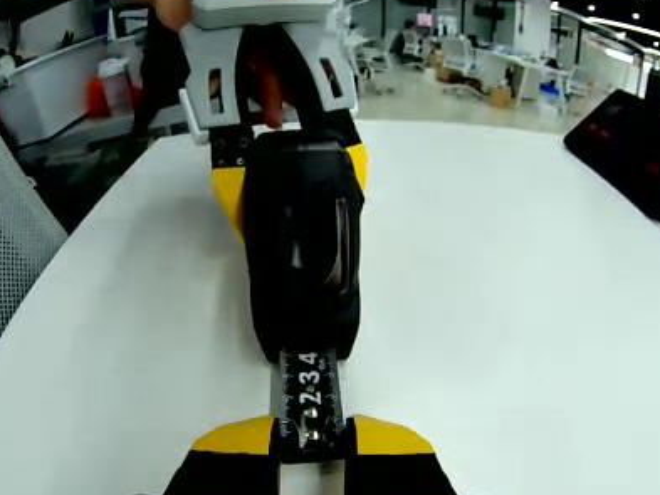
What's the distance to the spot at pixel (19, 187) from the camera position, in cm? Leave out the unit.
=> 20.8
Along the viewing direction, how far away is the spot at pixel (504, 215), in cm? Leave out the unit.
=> 26.3
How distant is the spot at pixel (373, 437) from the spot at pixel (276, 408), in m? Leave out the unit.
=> 0.060
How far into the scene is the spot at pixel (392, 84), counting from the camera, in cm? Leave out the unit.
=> 405.8
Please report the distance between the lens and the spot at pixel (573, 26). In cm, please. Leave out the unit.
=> 372.9
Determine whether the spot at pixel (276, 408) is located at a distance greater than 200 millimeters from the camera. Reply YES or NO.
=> NO.
